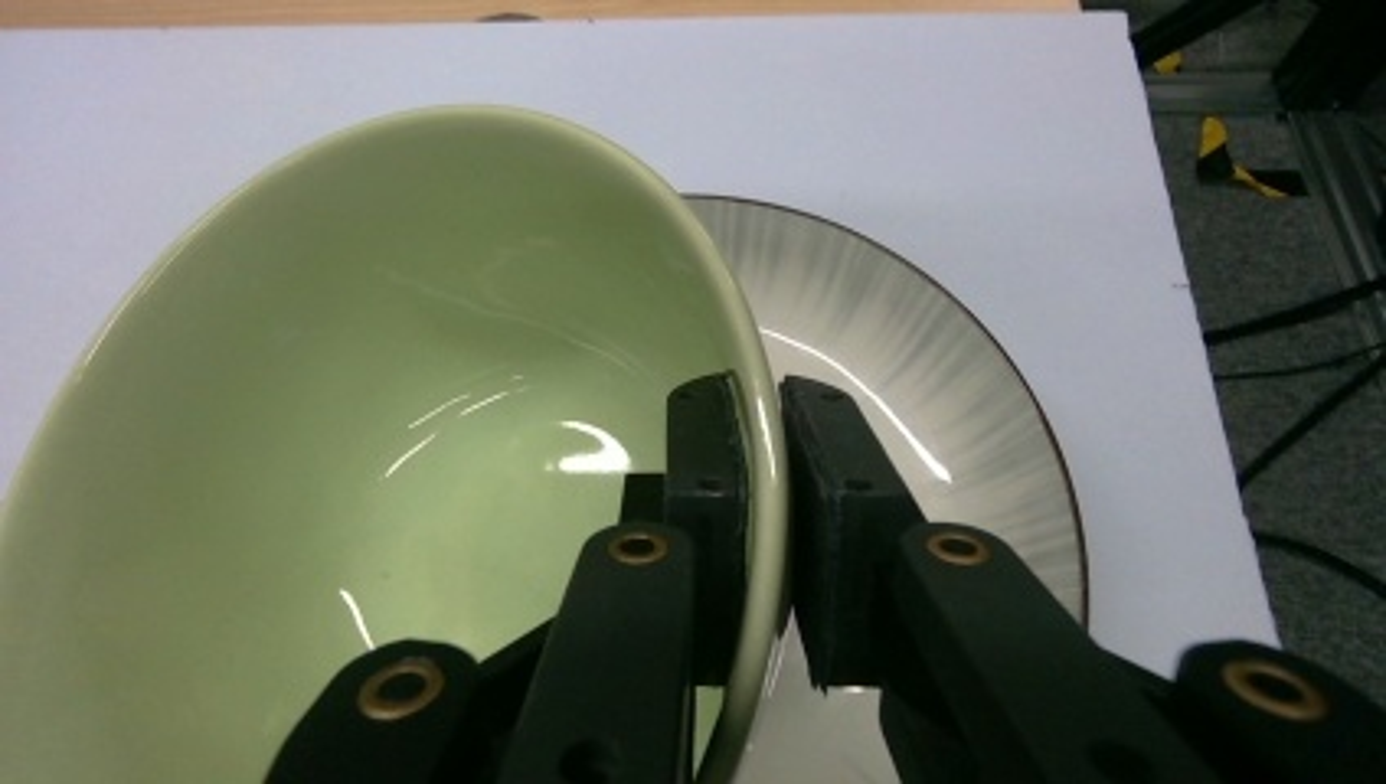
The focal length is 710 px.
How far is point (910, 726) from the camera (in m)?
0.066
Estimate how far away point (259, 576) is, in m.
0.114
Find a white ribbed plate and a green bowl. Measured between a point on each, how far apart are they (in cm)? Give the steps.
White ribbed plate: at (916, 344), depth ≈ 17.2 cm
Green bowl: at (374, 442), depth ≈ 12.9 cm
Difference across the image ≈ 11.4 cm
Depth difference = 17.2 - 12.9 = 4.3 cm
Distance = sqrt(difference across the image^2 + depth difference^2) = sqrt(11.4^2 + 4.3^2) = 12.2 cm
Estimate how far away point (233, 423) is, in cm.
11.1
